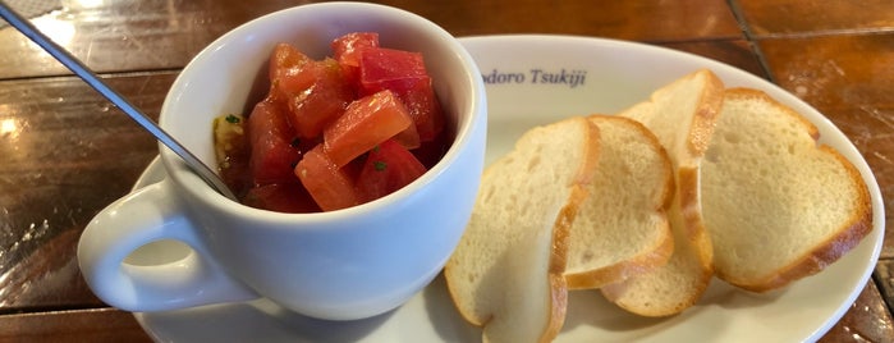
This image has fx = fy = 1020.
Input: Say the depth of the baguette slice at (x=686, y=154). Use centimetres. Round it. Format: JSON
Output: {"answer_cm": 30}
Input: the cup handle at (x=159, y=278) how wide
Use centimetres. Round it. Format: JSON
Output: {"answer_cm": 3}
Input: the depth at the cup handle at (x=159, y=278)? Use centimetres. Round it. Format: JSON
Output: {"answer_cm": 26}
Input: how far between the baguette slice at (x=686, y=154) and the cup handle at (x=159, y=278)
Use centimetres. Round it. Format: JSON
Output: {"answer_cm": 15}
